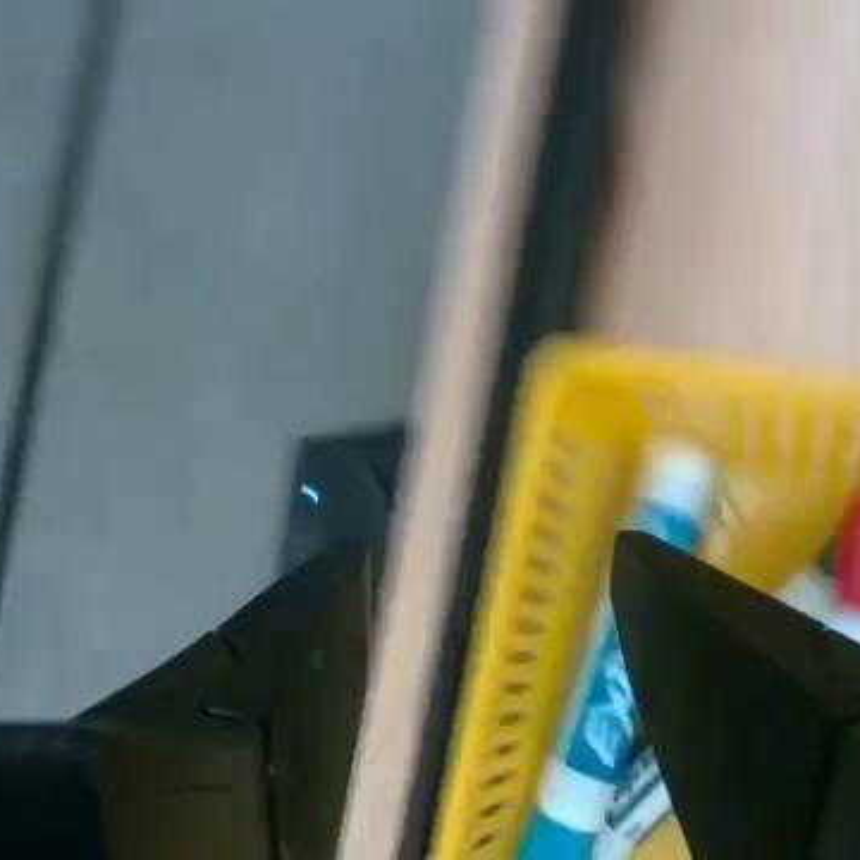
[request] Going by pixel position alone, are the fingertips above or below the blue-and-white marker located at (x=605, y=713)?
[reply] above
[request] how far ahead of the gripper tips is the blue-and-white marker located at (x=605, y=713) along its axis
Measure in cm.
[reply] 4.9 cm
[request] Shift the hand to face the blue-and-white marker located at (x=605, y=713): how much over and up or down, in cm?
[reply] right by 3.1 cm, then down by 6.5 cm
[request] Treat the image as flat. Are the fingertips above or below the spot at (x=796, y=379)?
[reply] below
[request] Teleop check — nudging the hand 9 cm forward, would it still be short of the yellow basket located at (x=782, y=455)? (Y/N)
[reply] N
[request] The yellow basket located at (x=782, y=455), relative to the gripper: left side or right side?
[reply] right
